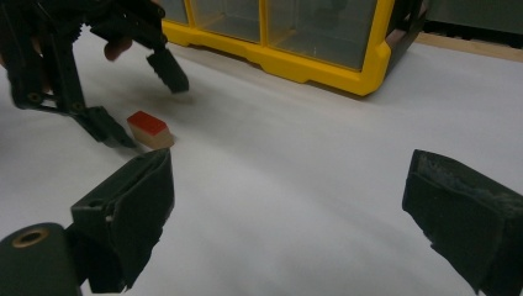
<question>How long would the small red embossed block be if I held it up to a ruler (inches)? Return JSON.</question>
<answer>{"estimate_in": 1.6}</answer>
